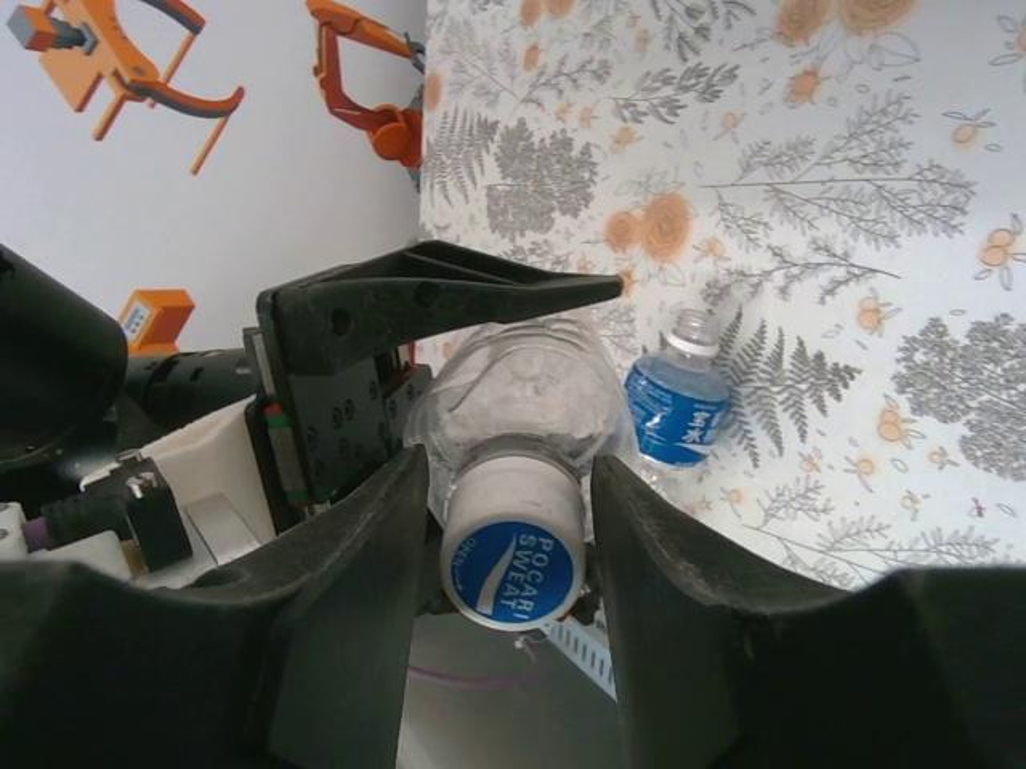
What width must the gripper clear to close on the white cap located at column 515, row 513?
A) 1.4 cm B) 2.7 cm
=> B) 2.7 cm
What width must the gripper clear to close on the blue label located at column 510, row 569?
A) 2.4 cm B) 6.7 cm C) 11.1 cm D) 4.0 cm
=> A) 2.4 cm
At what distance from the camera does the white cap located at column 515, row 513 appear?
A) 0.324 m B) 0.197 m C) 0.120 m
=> C) 0.120 m
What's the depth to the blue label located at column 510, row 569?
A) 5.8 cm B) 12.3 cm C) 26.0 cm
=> B) 12.3 cm
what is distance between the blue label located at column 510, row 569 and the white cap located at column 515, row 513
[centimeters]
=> 1.2 cm
